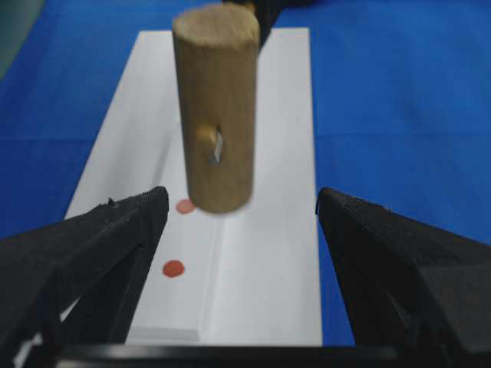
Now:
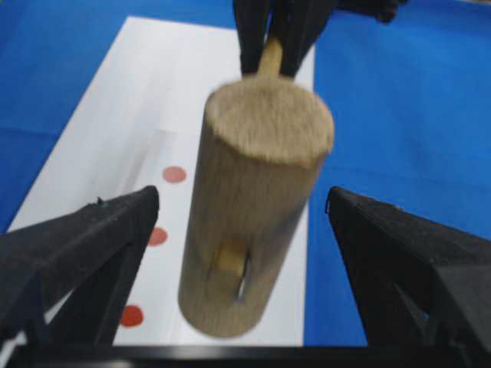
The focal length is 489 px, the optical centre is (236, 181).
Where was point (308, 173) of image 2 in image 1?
moved
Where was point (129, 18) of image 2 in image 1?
[141, 30]
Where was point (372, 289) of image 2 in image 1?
on the gripper
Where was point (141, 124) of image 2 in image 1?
[163, 121]
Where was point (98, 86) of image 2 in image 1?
[122, 93]
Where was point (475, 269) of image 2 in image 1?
on the gripper
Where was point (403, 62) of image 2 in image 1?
[395, 35]
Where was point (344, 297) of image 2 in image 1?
hidden
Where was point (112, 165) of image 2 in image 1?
[142, 159]
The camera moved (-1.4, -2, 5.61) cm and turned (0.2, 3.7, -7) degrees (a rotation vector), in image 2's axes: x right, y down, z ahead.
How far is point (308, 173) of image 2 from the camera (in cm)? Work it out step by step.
Same point in image 1: it moved, so can't triangulate
Depth ≈ 14.8 cm
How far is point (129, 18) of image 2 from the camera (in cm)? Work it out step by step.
Same point in image 1: (141, 30)
Lens distortion: small
Corrected for the turn = (141, 30) rotated by (-0.2, -3.7, 7) degrees = (127, 17)
Parallax in x = 127 - 129 = -2 px, too small to triangulate
Depth ≈ 60.0 cm
